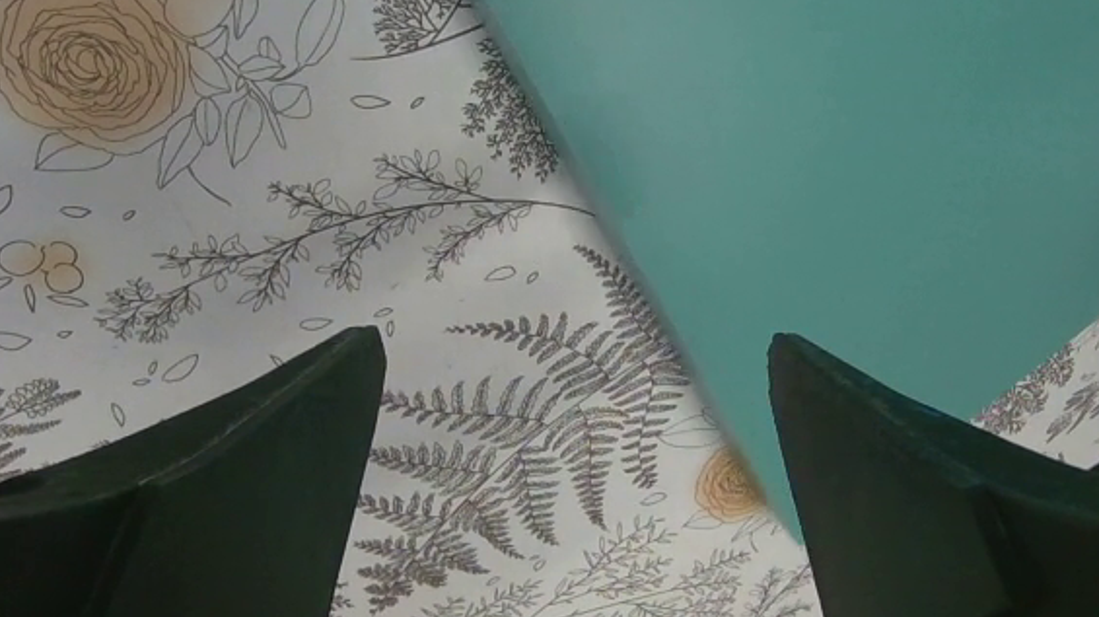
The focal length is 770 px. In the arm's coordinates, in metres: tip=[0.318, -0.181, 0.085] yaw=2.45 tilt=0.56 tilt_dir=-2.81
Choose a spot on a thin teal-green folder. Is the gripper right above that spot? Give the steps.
Thin teal-green folder: pixel (856, 43)
Spot straight below the gripper: (500, 228)
Gap right in the picture ~ 0.102 m
Gap up in the picture ~ 0.047 m
Picture right, in the arm's axes = (cos(yaw), sin(yaw)) = (cos(2.45), sin(2.45)) = (-0.770, 0.638)
Picture up, in the arm's axes = (-sin(yaw), cos(yaw)) = (-0.638, -0.770)
Move = gap right * picture right + gap up * picture up = 0.102 * (-0.770, 0.638) + 0.047 * (-0.638, -0.770) = (-0.109, 0.029) m
Goal = tip + move = (0.318, -0.181) + (-0.109, 0.029) = (0.209, -0.152) m
Distance to move = sqrt((-0.109)**2 + 0.029**2) = 0.113 m
Lined up (within 0.02 m)? 0.113 >= 0.02, so no
